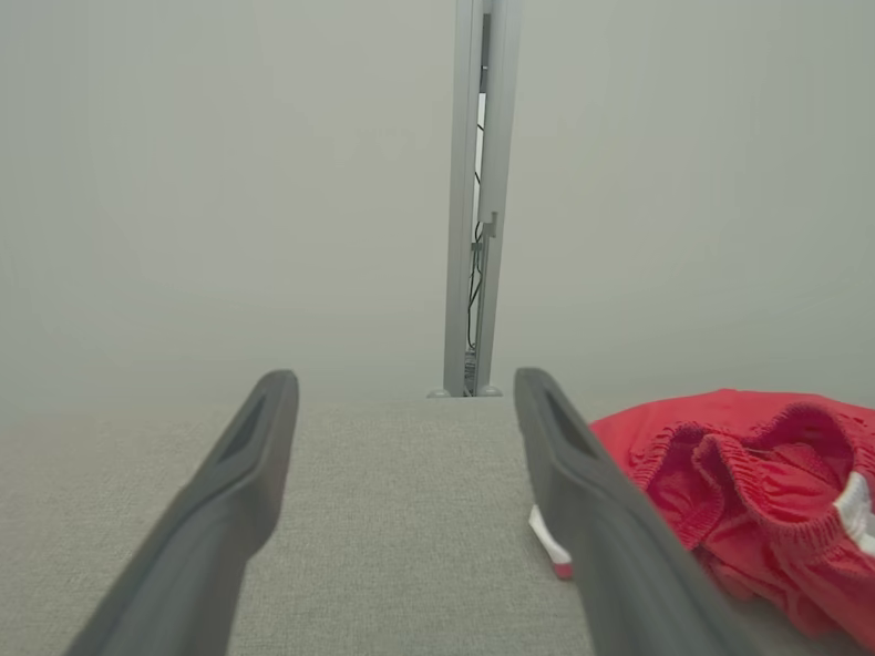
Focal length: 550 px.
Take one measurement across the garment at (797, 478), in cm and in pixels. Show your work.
Actual span ≈ 10.2 cm
Edges: (751, 599), (829, 399)
Apparent span = √((829 - 751)² + (599 - 399)²) = 215 px
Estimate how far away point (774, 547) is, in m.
0.229
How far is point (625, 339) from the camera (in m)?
0.797
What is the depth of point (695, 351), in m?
0.805
